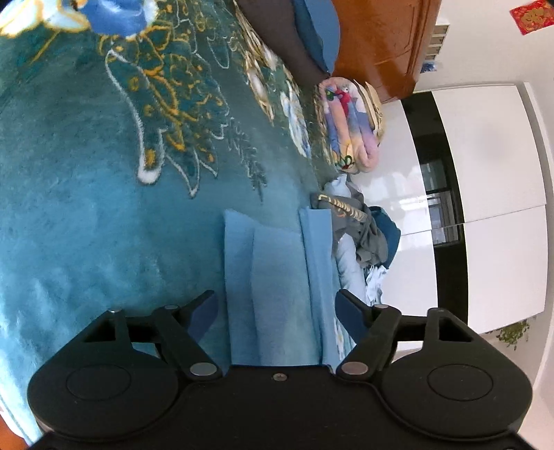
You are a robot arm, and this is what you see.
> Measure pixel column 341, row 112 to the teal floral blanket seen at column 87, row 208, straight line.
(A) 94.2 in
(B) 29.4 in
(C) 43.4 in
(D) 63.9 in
(C) 43.4 in
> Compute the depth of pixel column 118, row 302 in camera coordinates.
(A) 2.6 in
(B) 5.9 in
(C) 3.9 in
(C) 3.9 in
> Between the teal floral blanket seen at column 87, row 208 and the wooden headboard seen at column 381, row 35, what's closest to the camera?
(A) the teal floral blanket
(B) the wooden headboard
(A) the teal floral blanket
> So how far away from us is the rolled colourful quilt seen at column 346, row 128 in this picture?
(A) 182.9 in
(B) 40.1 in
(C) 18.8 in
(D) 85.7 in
(B) 40.1 in
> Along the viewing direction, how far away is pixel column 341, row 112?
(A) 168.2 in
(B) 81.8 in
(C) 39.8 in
(C) 39.8 in
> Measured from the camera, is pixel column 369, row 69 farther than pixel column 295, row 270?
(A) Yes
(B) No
(A) Yes
